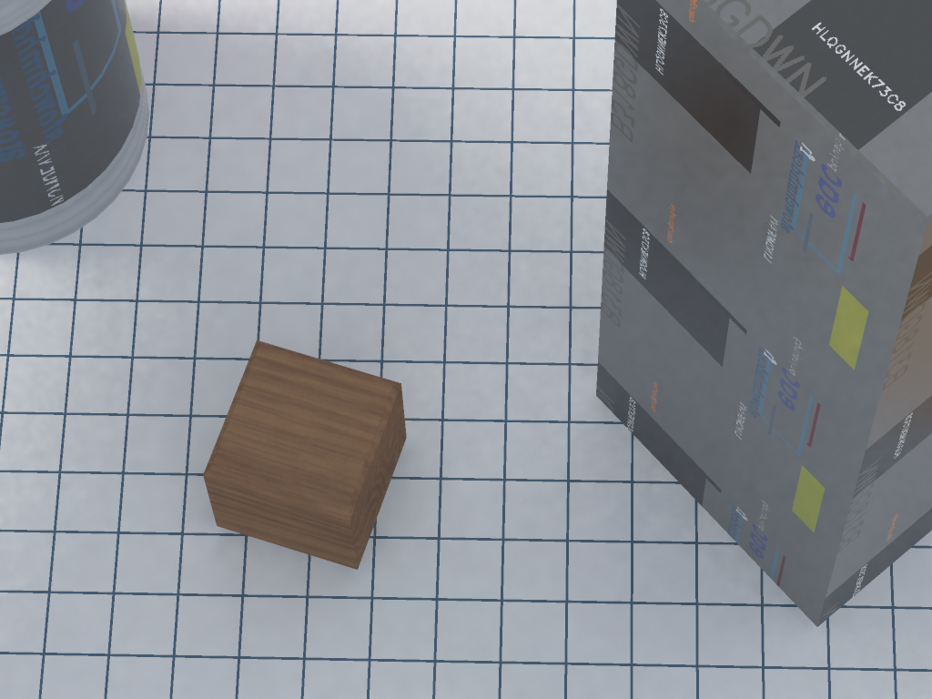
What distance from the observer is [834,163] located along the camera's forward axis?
0.46m

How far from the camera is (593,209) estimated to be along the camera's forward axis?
65.5cm

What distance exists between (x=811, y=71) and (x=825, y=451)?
0.11m

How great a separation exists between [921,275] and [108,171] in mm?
238

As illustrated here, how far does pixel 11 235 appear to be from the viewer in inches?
25.40

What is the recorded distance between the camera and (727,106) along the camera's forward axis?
0.48m

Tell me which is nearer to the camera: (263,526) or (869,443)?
(869,443)

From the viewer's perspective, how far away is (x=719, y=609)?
616 millimetres

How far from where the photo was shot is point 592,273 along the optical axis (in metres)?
0.65

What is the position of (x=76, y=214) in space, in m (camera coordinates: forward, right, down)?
(0.649, -0.085, -0.030)

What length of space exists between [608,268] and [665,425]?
0.05 metres

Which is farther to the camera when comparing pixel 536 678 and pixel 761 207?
pixel 536 678

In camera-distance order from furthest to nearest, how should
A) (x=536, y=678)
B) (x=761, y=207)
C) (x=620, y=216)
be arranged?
1. (x=536, y=678)
2. (x=620, y=216)
3. (x=761, y=207)

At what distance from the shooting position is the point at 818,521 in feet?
1.87

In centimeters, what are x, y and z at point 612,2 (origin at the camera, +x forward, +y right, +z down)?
(67.7, 3.3, -7.9)

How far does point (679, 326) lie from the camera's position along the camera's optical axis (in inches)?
22.19

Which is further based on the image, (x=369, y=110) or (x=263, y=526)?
(x=369, y=110)

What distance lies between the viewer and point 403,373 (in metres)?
0.64

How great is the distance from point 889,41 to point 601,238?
0.654 ft

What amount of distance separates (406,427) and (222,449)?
0.05 meters

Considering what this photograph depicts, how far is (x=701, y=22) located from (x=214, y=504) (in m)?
0.19

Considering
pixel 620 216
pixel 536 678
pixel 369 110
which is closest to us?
pixel 620 216

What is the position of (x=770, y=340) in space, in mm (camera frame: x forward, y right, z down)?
(529, 54, -2)
